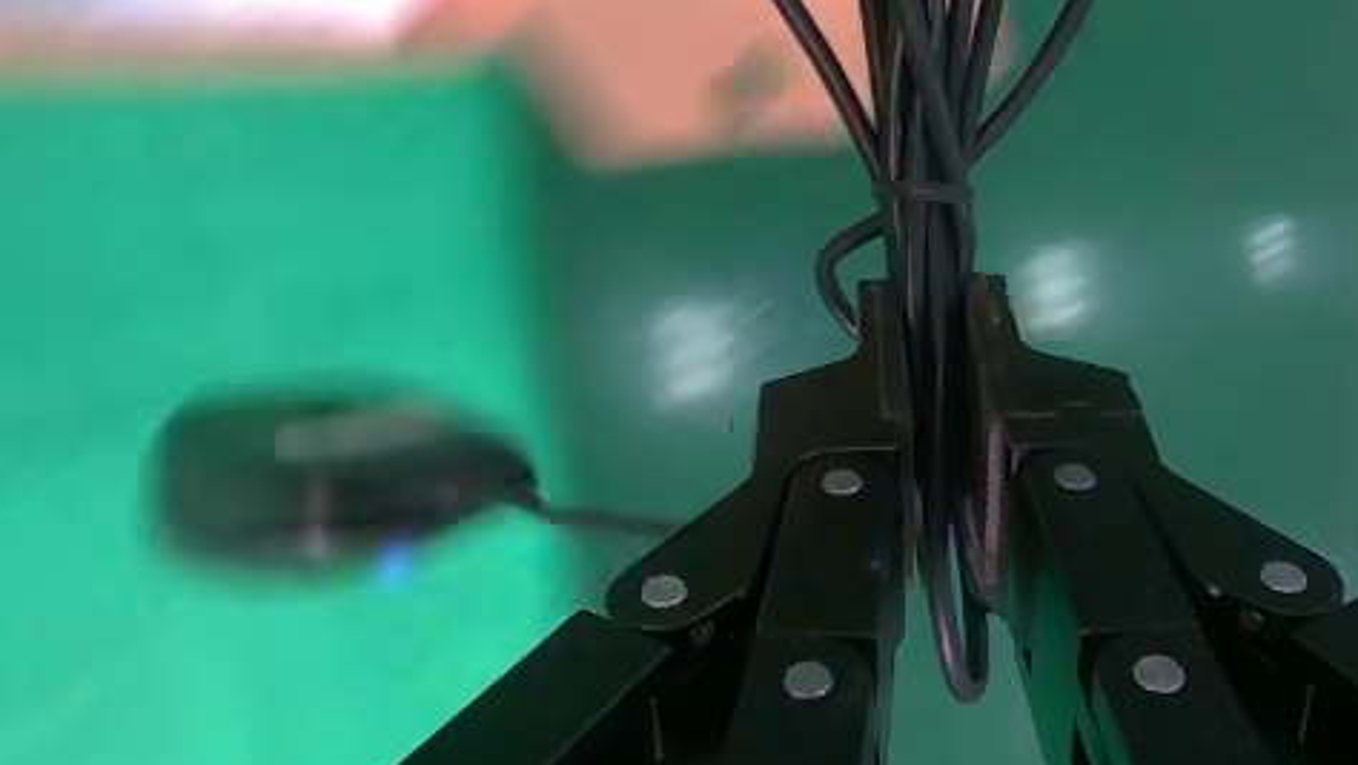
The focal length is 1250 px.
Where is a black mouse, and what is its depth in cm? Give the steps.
Location: (322, 479)
Edge pixels: (402, 389), (411, 546)
Apparent size = sqrt((411 - 402)^2 + (546 - 389)^2) = 157 px
Actual size: about 5.3 cm
Depth = focal length * actual size / apparent size = 1250 * 5.3 / 157 = 42.2 cm
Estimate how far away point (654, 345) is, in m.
0.49
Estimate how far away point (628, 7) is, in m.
0.47
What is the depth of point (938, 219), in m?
0.14
